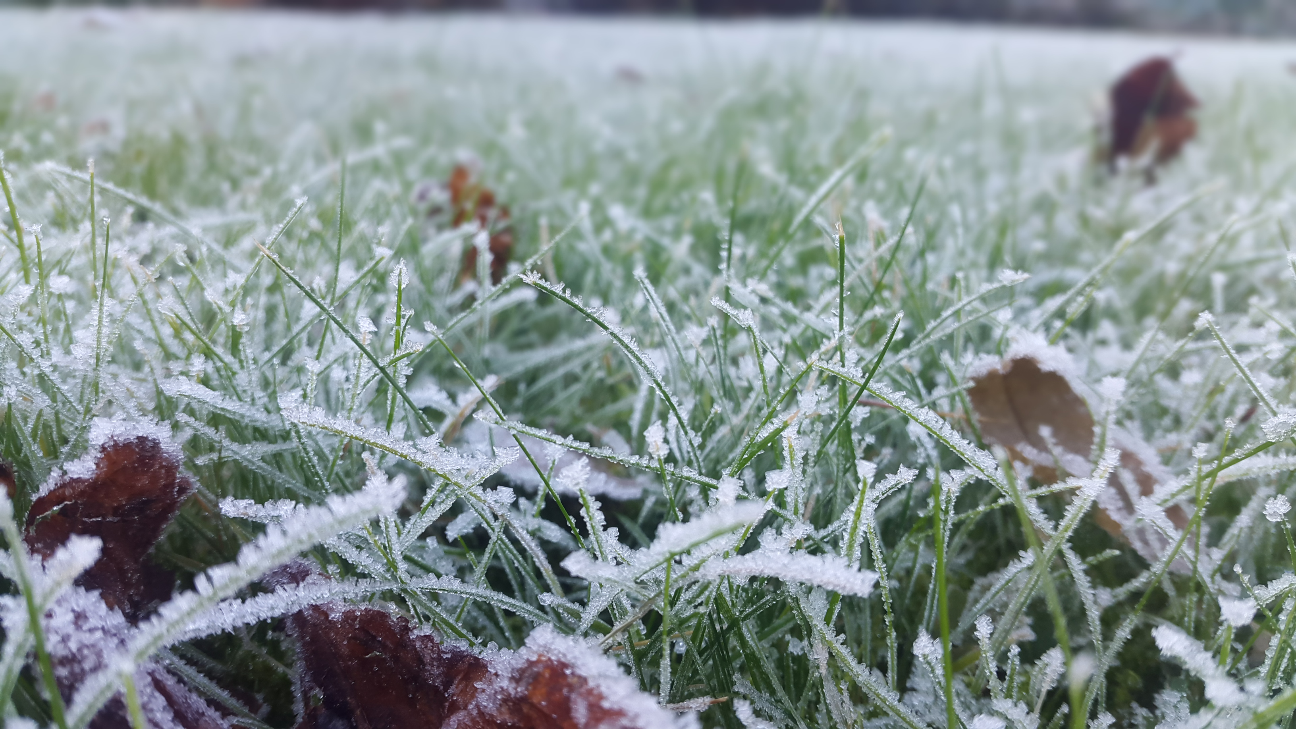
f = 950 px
Report the point-to-point distance between the brown plant debris at pixel <1067, 441> and the curled brown leaf at pixel <452, 679>. Tell me briefly.
14 cm
Which is more close to camera, the brown plant debris at pixel <1067, 441> or the curled brown leaf at pixel <452, 679>? Tell me briefly.
The curled brown leaf is closer to the camera.
